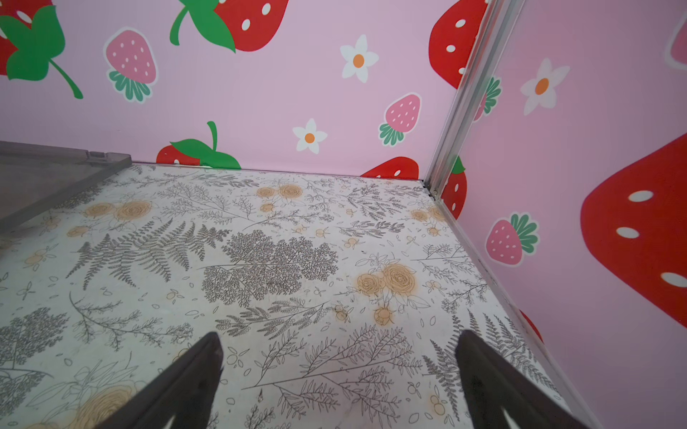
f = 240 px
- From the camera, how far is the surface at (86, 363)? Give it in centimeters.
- ~19.4cm
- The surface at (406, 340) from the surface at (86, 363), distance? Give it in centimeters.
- ~27.5cm
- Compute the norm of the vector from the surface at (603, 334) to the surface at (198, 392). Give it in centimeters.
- ~35.5cm
